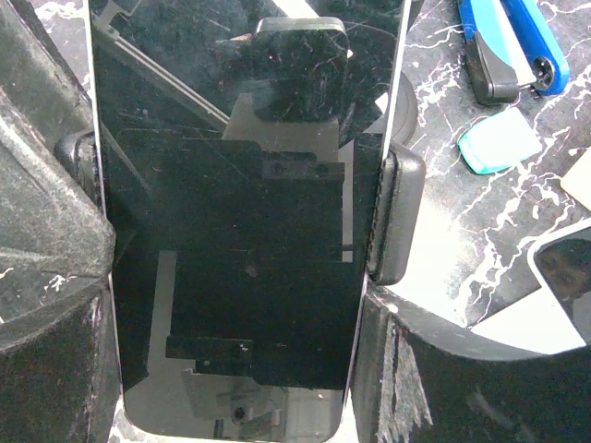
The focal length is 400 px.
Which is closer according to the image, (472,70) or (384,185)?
(384,185)

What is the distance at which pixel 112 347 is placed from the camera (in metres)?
0.110

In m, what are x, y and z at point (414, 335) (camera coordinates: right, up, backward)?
(0.024, -0.023, -0.082)

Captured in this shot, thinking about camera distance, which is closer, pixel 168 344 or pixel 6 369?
pixel 6 369

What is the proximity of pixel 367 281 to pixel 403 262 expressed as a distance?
1.4 centimetres

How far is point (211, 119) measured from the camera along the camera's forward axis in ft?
0.306

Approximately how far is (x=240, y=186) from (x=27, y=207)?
0.156ft

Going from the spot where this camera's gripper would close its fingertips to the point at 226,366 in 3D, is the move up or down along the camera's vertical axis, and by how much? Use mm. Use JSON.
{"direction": "down", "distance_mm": 23}

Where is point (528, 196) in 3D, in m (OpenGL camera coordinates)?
(0.196, 0.021, -0.356)

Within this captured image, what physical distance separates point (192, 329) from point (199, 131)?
55mm

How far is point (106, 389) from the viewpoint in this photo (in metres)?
0.106

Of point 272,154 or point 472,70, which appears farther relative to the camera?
point 472,70

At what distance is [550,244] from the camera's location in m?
0.263

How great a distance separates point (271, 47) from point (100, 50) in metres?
0.039

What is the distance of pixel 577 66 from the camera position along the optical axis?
1.282 ft

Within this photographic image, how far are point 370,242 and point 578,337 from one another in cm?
23.4

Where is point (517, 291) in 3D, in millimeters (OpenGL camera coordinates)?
(177, -56, -335)

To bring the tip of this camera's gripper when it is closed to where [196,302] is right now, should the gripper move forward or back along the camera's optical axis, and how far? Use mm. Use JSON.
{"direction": "back", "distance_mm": 40}

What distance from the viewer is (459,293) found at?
13.01 inches

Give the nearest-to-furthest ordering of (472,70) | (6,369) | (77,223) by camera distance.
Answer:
1. (6,369)
2. (77,223)
3. (472,70)

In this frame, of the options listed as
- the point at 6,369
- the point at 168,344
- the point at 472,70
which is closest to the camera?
the point at 6,369

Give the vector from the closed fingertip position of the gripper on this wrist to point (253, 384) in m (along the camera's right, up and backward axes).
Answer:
(0.009, -0.029, 0.031)

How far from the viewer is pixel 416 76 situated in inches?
14.83

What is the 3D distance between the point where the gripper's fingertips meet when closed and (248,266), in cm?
4.4

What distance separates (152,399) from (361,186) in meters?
0.088

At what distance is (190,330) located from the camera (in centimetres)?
11.0

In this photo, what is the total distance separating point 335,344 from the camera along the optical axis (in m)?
0.114
